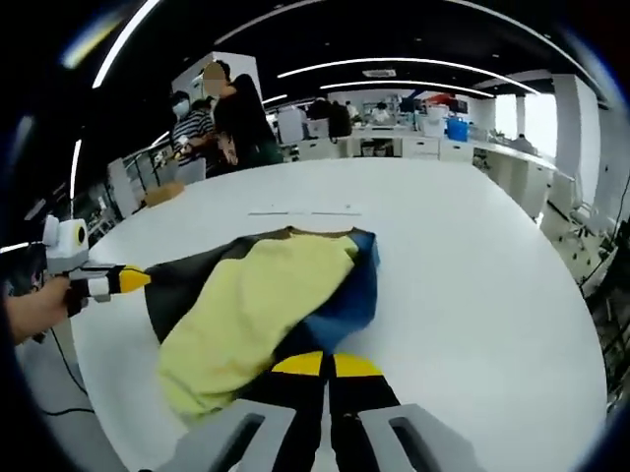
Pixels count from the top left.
**Question:** How far is pixel (x=415, y=274) from me, looking through this camera? A rough figure will do.
**Answer:** 257 millimetres.

**Question:** How far is pixel (x=213, y=202) from me, looking through this camera? A rough figure will do.
**Answer:** 685 millimetres.

**Question:** How far is pixel (x=407, y=92) from me, looking through this camera? A rough figure will do.
**Answer:** 4152 millimetres.

